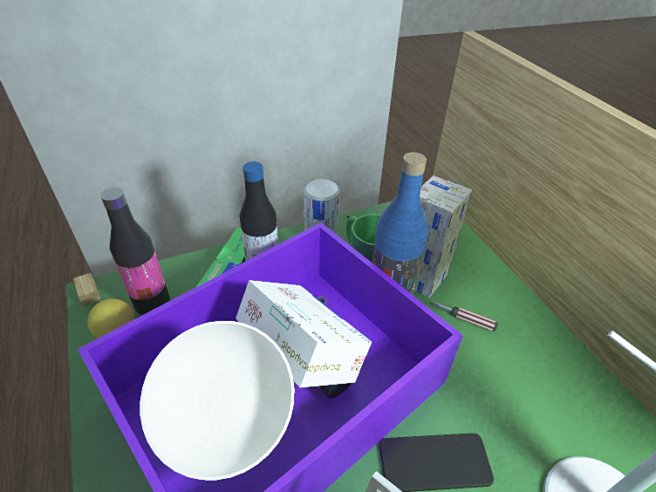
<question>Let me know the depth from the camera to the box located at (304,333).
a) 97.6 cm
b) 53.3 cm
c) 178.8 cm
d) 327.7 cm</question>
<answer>b</answer>
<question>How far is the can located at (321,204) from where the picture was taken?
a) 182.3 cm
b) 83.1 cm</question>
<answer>b</answer>
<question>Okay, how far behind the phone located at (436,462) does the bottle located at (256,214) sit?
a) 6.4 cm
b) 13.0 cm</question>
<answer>b</answer>
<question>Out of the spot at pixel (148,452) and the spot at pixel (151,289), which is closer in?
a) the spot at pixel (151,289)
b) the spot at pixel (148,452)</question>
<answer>b</answer>
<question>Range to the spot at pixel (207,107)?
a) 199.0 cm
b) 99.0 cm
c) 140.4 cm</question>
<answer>b</answer>
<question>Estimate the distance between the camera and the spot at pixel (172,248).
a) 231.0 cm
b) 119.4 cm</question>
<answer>b</answer>
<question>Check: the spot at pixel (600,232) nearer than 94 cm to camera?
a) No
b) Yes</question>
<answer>b</answer>
